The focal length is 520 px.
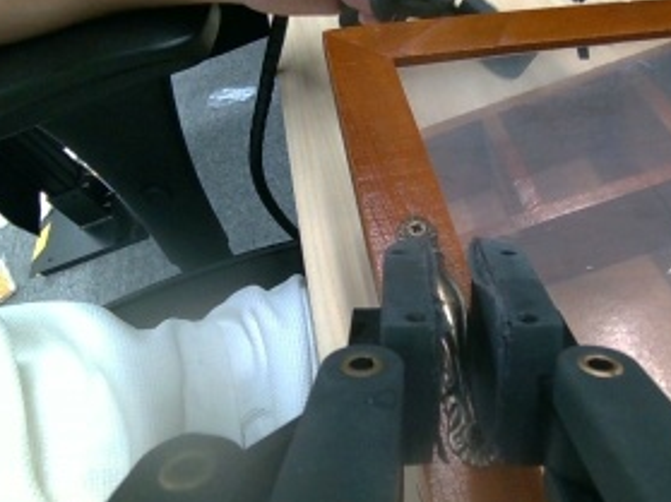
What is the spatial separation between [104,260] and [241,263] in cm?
109.8

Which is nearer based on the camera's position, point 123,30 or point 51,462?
point 51,462

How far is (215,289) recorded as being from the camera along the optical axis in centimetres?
48.6

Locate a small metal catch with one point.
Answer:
(448, 306)

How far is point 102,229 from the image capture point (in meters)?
1.497

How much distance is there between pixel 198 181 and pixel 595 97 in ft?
1.224

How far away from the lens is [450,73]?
7.88 inches

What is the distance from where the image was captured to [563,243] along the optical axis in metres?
0.156

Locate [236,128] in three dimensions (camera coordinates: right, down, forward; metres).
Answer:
(-0.279, -0.356, 1.561)

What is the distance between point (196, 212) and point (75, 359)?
0.206 meters

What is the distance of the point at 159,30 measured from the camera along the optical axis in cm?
34.2

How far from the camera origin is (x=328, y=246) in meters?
0.288

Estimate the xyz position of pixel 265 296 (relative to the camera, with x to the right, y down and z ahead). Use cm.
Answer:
(-4.9, 3.3, 38.7)

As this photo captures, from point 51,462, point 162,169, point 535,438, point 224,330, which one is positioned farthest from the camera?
point 162,169

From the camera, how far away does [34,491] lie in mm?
254

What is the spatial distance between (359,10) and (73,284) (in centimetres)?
136.4

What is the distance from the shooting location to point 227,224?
1350mm

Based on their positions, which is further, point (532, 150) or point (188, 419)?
point (188, 419)
